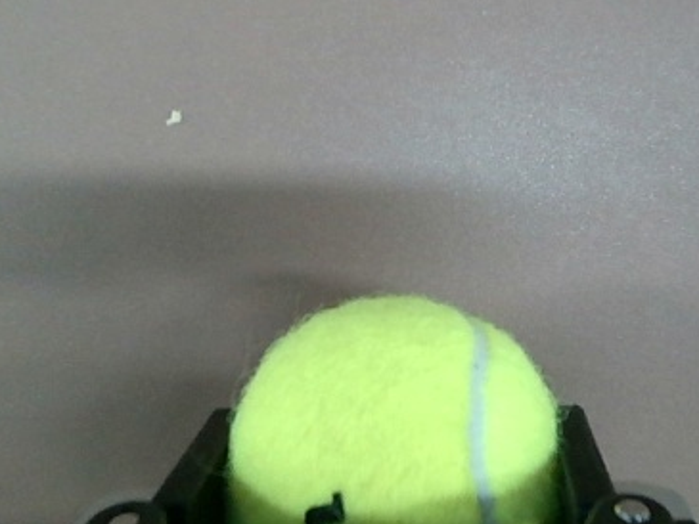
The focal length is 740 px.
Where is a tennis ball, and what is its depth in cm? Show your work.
Location: (393, 431)
Opposite edges: (228, 461), (554, 461)
Span in pixels = 554 - 228 = 326 px
Physical span ~ 5.8 cm
Depth = focal length * physical span / span in pixels = 740 * 5.8 / 326 = 13.2 cm
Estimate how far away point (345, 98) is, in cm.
22.6
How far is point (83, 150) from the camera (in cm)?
22.3
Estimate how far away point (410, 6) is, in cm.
22.7
